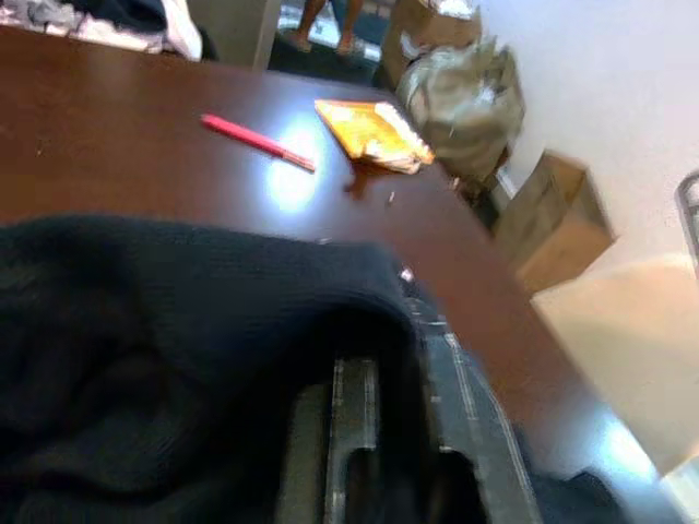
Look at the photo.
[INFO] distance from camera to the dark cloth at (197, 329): 0.079 m.
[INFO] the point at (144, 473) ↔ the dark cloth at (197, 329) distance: 0.037 m.
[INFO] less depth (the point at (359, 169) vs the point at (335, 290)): The point at (335, 290).
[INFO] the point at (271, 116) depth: 0.535 m.
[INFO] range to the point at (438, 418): 0.063 m.
